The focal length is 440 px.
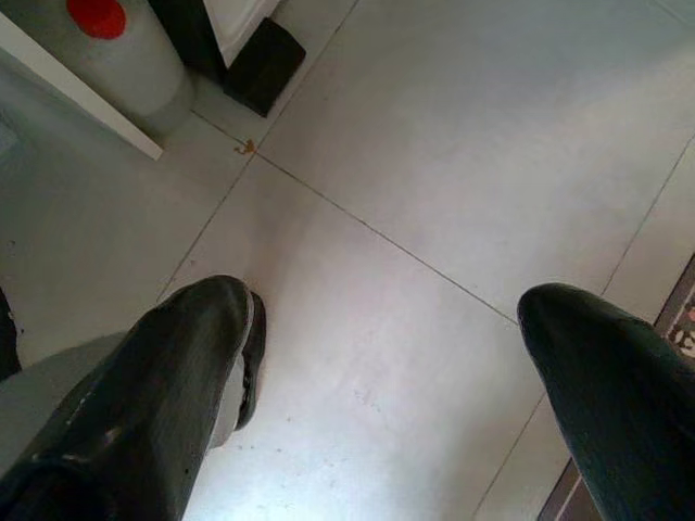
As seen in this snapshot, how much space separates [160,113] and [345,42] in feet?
0.947

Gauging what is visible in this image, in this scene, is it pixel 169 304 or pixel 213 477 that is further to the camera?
pixel 213 477

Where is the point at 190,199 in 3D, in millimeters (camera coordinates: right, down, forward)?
(-226, -86, 638)

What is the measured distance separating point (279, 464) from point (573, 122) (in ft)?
2.297

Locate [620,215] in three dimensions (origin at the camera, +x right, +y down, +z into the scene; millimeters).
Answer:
(449, -69, 704)

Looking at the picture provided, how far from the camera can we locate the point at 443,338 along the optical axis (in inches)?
26.51

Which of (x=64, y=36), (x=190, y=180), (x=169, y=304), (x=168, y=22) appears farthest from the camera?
(x=190, y=180)

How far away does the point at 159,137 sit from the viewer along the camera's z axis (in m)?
0.622

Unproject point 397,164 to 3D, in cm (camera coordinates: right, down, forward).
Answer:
(8.0, -14.1, 65.6)

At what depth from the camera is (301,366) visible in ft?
2.135

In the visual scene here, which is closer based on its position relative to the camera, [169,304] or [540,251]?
[169,304]

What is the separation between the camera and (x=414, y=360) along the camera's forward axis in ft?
2.191

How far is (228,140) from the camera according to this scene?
2.082 ft

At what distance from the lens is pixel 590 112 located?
0.693 metres

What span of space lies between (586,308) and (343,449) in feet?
2.098

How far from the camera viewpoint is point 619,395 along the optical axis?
0.068m

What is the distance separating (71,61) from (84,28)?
0.104ft

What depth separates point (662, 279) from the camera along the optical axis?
2.334 ft

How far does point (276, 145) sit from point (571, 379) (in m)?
0.607

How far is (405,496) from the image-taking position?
0.666 m

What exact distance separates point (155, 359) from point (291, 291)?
592 mm

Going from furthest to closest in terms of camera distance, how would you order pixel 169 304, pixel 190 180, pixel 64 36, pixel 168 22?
pixel 190 180
pixel 168 22
pixel 64 36
pixel 169 304
